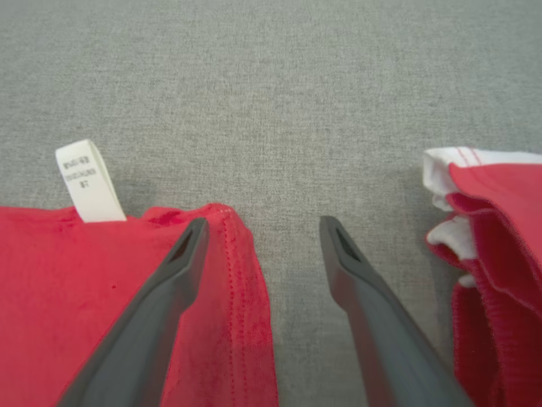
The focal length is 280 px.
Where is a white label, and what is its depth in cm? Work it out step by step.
Location: (86, 180)
Opposite edges: (73, 143), (103, 221)
Apparent size = sqrt((103 - 73)^2 + (221 - 143)^2) = 84 px
Real size ≈ 3.3 cm
Depth = focal length * real size / apparent size = 280 * 3.3 / 84 = 11.0 cm
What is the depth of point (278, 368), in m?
0.112
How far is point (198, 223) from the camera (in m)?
0.101
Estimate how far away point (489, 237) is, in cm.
8.6
